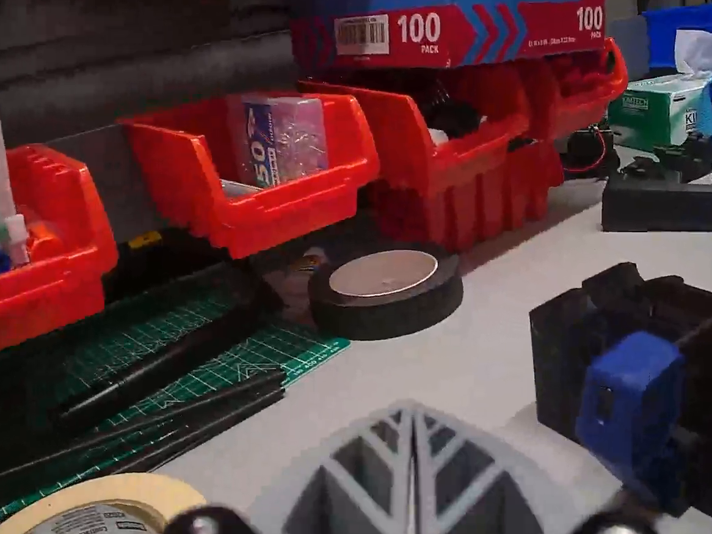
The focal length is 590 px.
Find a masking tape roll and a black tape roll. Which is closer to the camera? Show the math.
Masking tape roll: at (126, 509), depth ~ 23.7 cm
Black tape roll: at (397, 290), depth ~ 39.6 cm
Compare the depths: 23.7 < 39.6
Closer to the camera: masking tape roll
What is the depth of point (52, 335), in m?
0.459
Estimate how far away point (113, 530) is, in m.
0.241
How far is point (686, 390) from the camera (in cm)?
20.4
